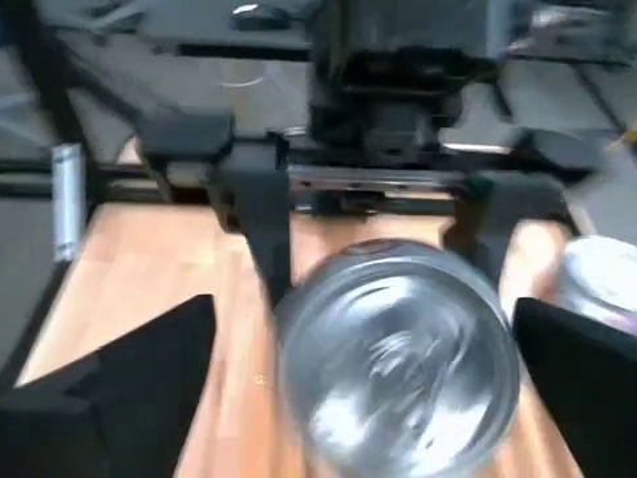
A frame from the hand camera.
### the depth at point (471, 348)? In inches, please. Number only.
3.9

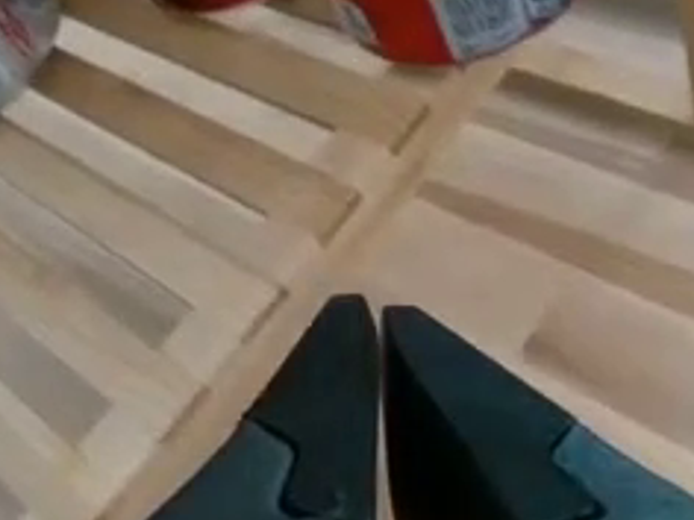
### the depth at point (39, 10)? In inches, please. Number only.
10.7

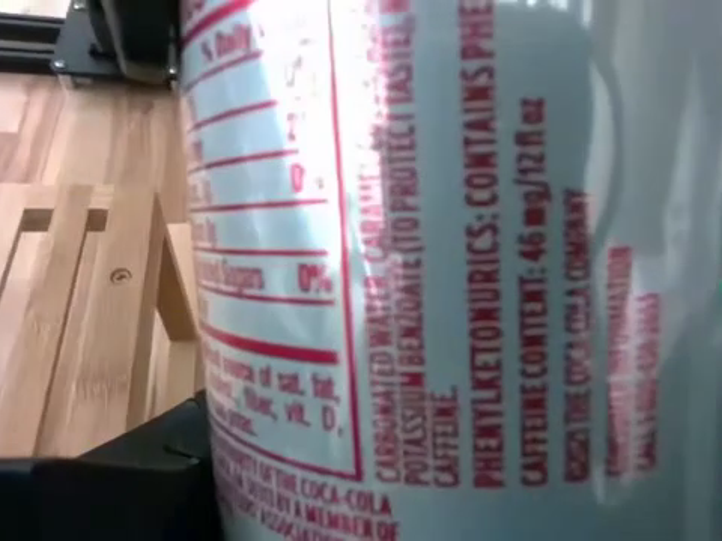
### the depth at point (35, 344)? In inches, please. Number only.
8.4

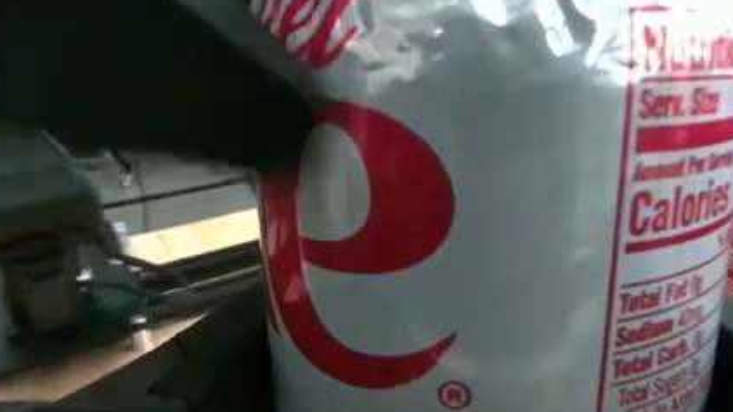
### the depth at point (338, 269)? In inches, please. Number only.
2.5

